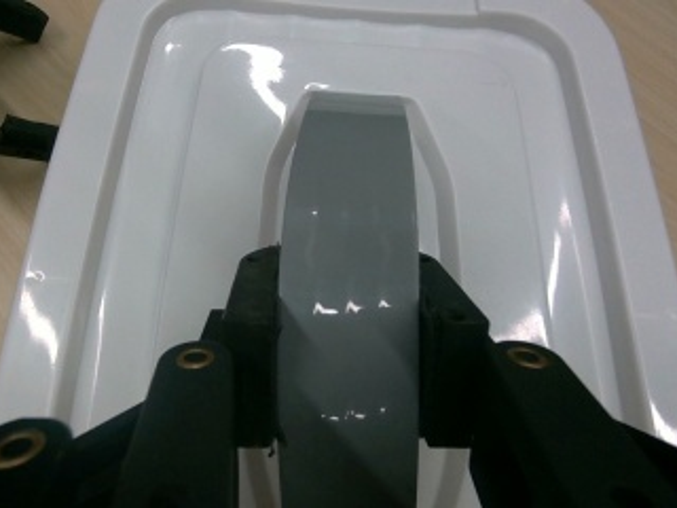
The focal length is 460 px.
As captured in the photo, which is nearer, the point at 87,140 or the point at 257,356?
the point at 257,356

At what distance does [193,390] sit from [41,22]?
1.064 feet

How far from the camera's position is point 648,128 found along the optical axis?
321mm

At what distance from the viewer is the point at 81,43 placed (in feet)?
0.95

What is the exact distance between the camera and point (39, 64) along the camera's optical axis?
28.0 centimetres

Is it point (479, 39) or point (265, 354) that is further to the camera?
point (479, 39)

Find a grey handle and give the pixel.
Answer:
(354,244)

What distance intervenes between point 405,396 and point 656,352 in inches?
3.23

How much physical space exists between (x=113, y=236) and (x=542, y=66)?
6.25 inches

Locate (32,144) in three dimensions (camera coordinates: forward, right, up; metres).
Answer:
(0.234, -0.166, 0.059)

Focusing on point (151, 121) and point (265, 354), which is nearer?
point (265, 354)

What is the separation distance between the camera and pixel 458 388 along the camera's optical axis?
7.5 cm

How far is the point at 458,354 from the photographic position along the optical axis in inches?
2.87

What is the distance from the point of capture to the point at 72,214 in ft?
0.41

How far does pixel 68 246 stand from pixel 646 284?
6.44 inches

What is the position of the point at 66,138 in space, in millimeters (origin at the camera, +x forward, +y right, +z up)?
(135, -84, 36)

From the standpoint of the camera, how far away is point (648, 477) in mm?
50

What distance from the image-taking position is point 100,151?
0.14m
